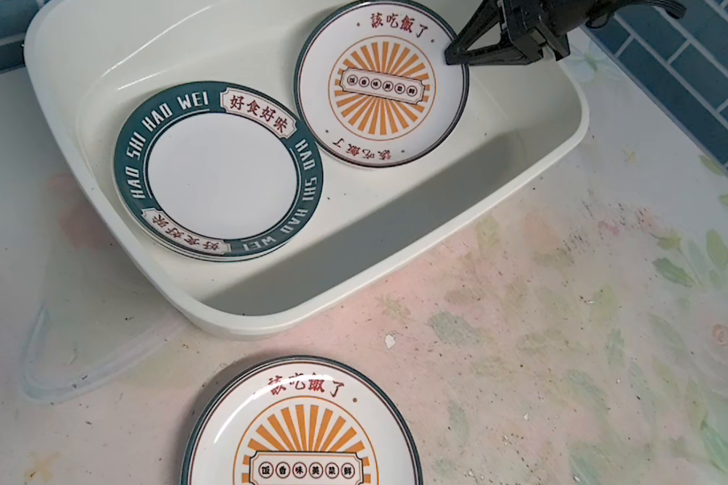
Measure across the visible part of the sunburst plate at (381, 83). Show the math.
Actual span ≈ 16.9 cm
Opposite edges: (349, 4), (409, 160)
Span in pixels = √((409 − 349)² + (160 − 4)²) = 167 px
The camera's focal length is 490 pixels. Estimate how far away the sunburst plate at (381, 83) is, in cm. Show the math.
Distance = focal length × actual span / span in pixels = 490 × 16.9 / 167 = 49.6 cm
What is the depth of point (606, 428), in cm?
44.7
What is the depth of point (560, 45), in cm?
44.4
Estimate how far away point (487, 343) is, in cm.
45.3
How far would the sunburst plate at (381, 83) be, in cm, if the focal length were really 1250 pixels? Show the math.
Distance = focal length × actual span / span in pixels = 1250 × 16.9 / 167 = 126.5 cm
